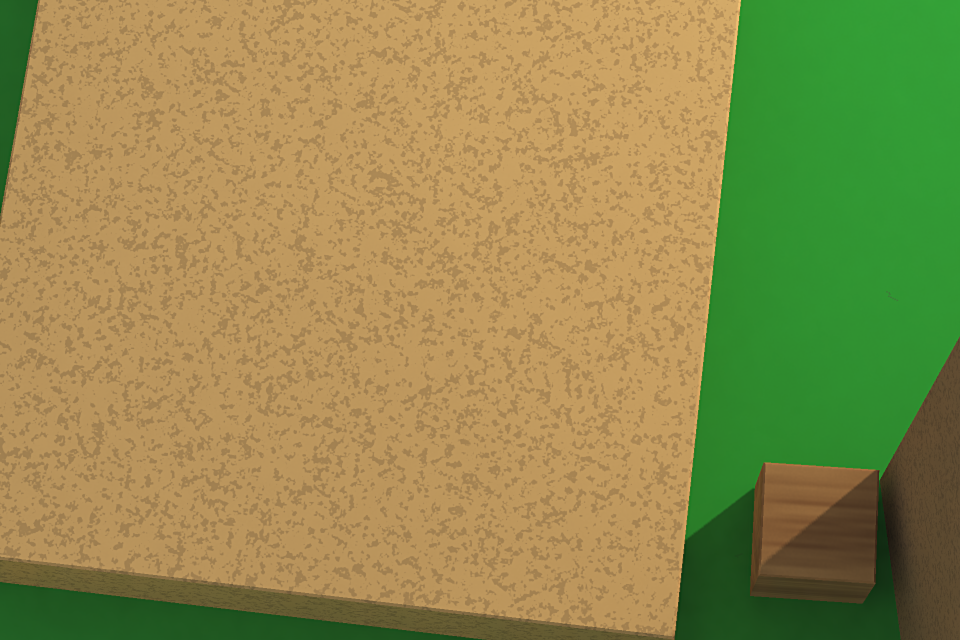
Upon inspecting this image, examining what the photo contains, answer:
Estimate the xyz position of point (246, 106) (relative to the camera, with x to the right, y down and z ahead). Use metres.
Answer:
(-0.074, -0.067, 0.887)

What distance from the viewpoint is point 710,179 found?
878 millimetres

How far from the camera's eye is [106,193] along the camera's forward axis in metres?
0.880

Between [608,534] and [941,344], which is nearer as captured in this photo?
[608,534]

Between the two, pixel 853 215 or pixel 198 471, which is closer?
pixel 198 471

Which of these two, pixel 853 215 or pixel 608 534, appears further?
pixel 853 215

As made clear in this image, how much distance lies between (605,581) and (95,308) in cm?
17.9

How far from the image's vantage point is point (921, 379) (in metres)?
0.904

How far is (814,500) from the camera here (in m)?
0.858

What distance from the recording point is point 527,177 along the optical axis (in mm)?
879

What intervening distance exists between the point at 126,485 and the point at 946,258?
10.84 inches

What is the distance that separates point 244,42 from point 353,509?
6.13 inches

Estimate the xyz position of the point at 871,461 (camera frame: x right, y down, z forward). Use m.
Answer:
(0.125, 0.045, 0.897)

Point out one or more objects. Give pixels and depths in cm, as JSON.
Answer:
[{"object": "block", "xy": [814, 533], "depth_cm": 85.5}]

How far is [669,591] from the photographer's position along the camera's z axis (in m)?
0.843

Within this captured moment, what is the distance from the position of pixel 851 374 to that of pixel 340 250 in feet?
0.559

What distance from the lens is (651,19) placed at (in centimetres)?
89.3

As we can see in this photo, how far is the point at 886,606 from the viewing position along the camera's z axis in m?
0.884
